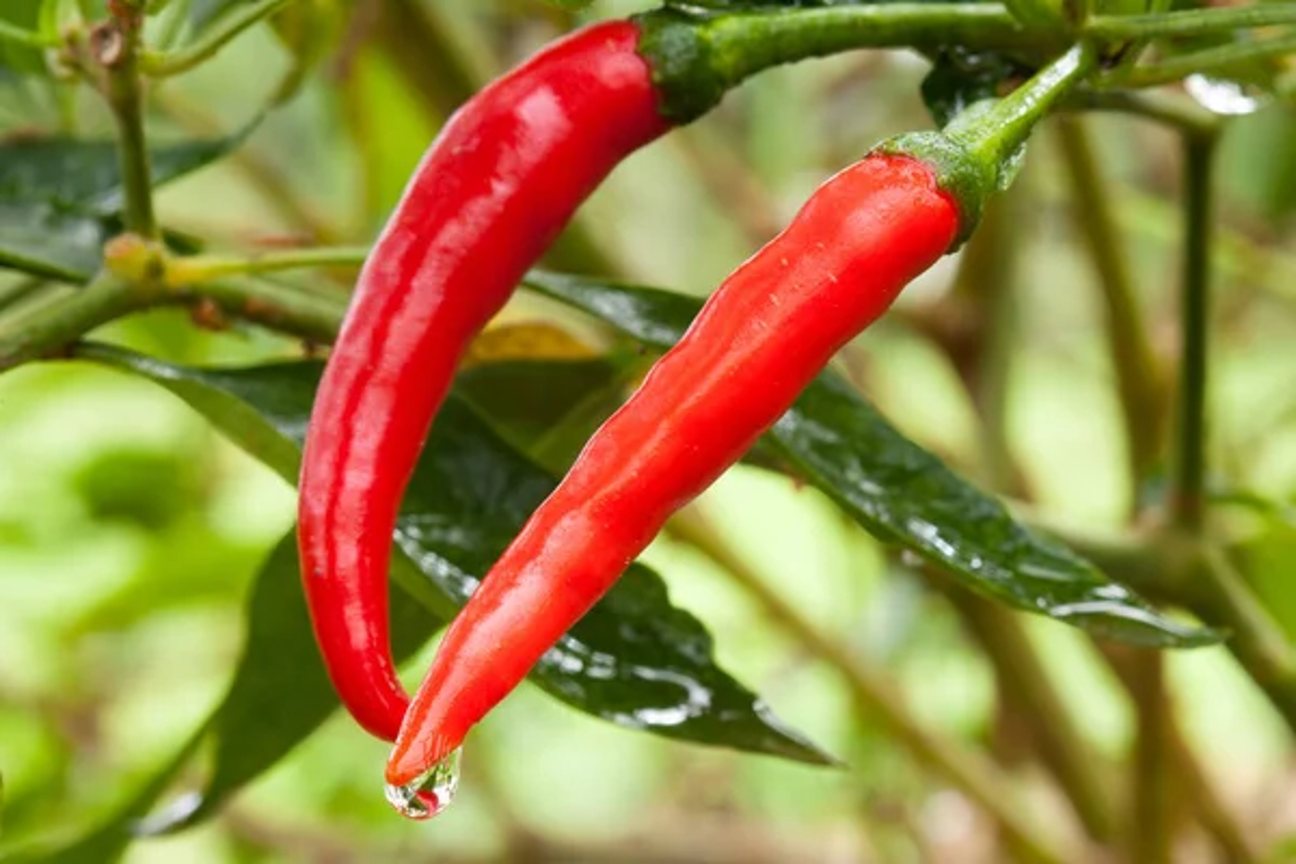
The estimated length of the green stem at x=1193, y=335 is 4.5 cm.
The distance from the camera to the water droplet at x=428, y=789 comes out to 18.3 cm.
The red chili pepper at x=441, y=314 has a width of 1.0 cm.
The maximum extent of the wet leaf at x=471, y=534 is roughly 7.6 cm.
